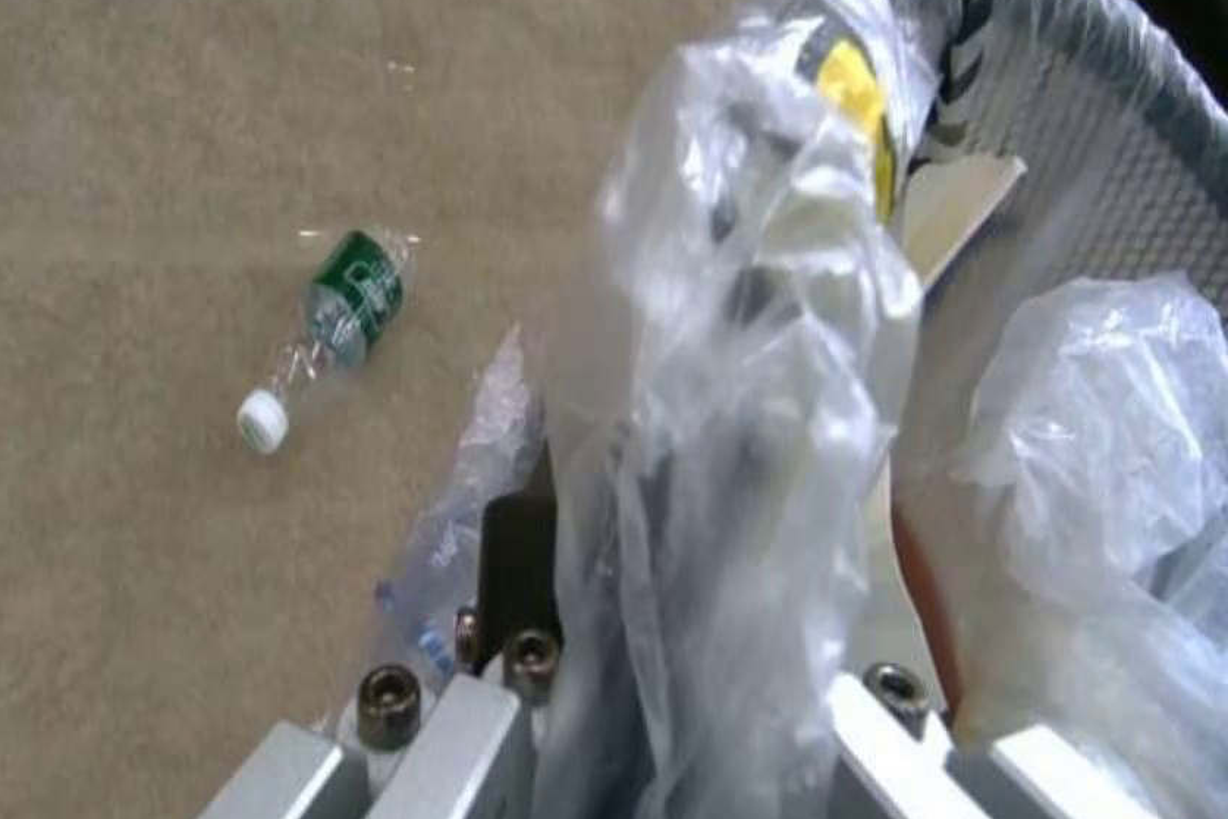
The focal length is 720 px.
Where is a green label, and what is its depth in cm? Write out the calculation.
Pixel: (360, 273)
Edges: (346, 301), (393, 261)
Apparent span = √((393 - 346)² + (301 - 261)²) = 62 px
Physical span ≈ 4.6 cm
Distance from the camera = focal length · physical span / apparent span = 720 · 4.6 / 62 = 53.4 cm
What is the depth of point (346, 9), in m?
0.675
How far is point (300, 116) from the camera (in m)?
0.602
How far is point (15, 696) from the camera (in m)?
0.402
